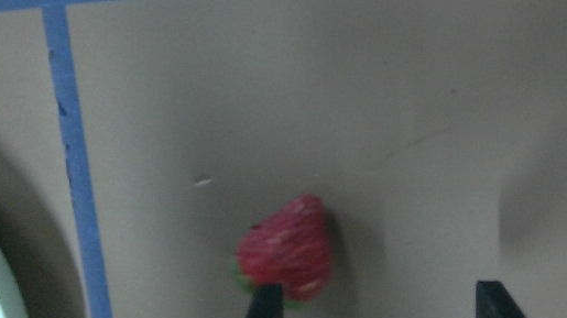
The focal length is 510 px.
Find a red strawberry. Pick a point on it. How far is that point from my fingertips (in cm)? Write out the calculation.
Where the fingertips would meet: at (378, 309), depth ≈ 16.0 cm
Red strawberry: at (285, 250), depth ≈ 17.4 cm
Forward = object depth - fingertip depth = 17.4 - 16.0 = 1.4 cm
Right of the fingertips ≈ -3.1 cm
Down from the fingertips ≈ -1.5 cm
Total distance = √(forward² + right² + down²) = √(1.4² + (-3.1)² + (-1.5)²) = 3.7 cm
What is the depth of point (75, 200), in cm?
19.5
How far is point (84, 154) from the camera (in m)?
0.192
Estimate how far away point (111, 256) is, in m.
0.197
